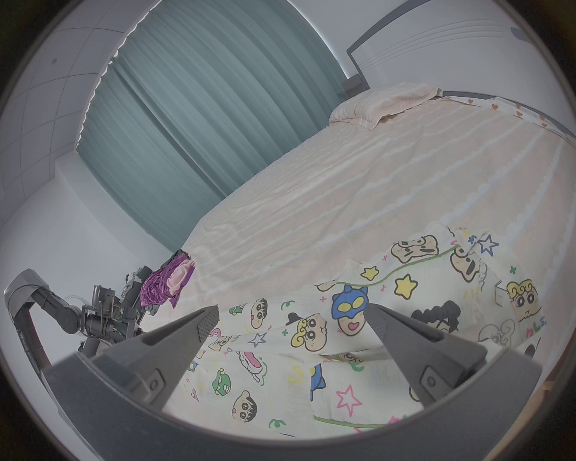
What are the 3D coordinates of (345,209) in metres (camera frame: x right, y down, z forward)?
(0.111, -0.042, 0.289)

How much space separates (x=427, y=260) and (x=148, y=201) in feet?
8.664

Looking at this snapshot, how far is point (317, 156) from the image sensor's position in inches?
24.16

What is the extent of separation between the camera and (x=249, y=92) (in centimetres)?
109.4

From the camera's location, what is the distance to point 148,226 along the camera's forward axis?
75.88 inches

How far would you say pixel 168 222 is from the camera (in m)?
1.929

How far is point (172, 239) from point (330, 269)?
266.3cm

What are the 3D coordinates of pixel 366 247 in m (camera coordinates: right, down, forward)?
(0.114, 0.023, 0.210)

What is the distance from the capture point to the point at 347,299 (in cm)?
15.5

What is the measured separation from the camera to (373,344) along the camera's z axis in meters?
0.116

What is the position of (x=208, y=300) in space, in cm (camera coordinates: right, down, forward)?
(-20.6, 18.1, 35.9)

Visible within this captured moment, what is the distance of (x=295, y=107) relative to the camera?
1.205 m

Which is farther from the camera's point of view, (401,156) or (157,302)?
(157,302)

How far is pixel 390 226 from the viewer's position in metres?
0.205

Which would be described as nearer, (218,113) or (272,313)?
(272,313)

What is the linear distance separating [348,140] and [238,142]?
1.224 metres

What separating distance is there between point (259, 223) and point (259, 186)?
0.443 meters

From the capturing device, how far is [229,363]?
0.586ft

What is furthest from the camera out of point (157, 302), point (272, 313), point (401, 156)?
point (157, 302)

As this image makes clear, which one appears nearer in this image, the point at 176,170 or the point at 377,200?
the point at 377,200

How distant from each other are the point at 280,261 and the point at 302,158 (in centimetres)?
61.5

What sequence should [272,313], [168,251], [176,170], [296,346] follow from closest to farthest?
[296,346], [272,313], [176,170], [168,251]

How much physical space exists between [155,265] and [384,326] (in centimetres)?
282.5
